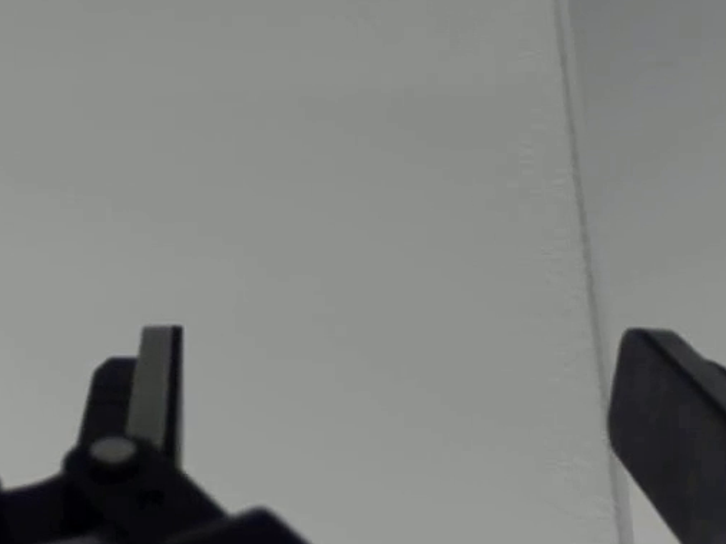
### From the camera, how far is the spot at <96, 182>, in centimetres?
63.7 cm.

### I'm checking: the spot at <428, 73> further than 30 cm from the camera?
Yes.

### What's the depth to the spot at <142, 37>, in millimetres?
670 mm.

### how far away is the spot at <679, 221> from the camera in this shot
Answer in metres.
0.881 m.

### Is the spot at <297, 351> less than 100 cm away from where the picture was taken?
Yes.

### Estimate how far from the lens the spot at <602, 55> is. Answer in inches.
35.9 in.

